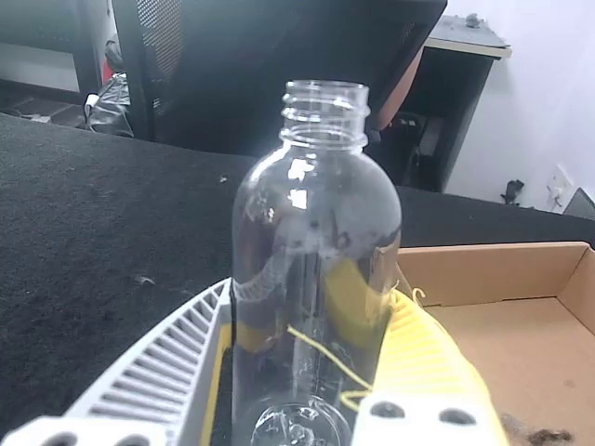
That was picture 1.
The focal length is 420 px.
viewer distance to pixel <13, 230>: 318 mm
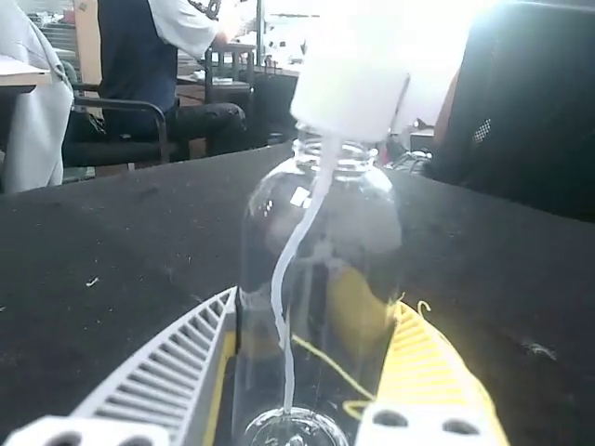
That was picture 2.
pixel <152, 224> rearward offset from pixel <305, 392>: 185 mm
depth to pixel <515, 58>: 488 mm
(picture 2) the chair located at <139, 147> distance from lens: 1687 mm
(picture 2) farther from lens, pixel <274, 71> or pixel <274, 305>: pixel <274, 71>
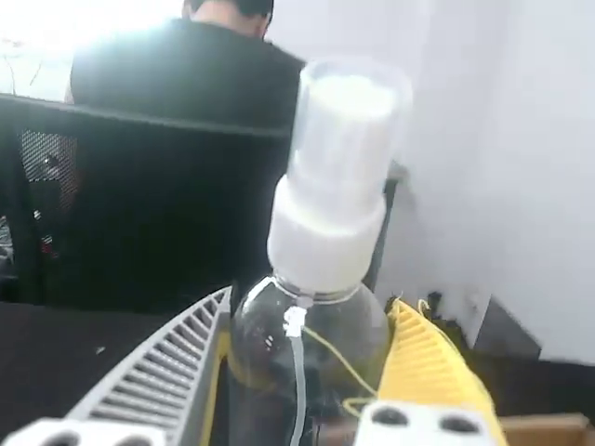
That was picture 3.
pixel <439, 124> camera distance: 1451 mm
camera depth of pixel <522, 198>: 1100 mm
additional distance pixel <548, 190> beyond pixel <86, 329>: 637 mm
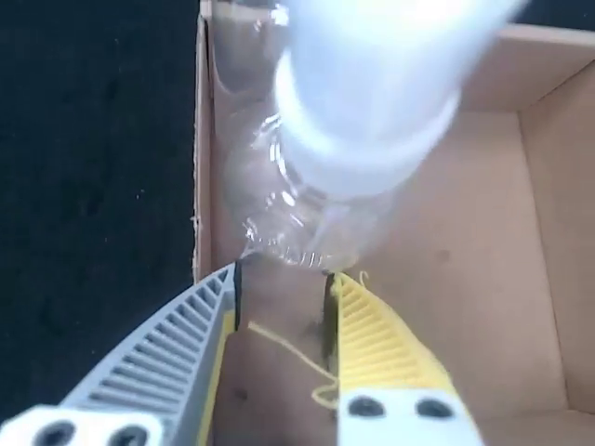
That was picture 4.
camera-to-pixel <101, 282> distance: 164 mm
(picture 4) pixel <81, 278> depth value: 163 mm
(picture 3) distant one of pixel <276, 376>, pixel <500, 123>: pixel <500, 123>
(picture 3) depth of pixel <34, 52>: 1799 mm
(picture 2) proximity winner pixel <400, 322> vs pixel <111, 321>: pixel <400, 322>
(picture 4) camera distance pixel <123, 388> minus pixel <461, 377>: -89 mm
